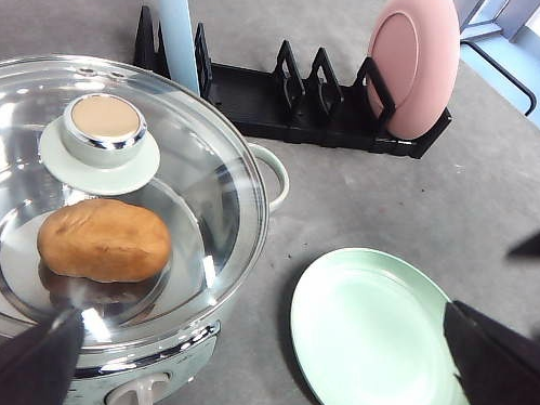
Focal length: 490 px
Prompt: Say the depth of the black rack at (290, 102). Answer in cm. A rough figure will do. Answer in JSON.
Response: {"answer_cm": 65}

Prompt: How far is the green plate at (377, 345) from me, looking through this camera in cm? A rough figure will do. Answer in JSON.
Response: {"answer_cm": 49}

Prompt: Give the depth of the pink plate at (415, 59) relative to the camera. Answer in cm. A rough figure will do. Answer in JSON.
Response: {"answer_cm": 59}

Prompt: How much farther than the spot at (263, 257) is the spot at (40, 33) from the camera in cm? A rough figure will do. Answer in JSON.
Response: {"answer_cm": 9}

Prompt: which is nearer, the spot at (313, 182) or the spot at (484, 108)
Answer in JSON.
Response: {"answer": "spot at (313, 182)"}

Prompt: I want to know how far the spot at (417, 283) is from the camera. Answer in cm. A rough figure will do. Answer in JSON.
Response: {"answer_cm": 54}

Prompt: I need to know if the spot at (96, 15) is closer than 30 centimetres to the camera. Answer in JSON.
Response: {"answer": false}

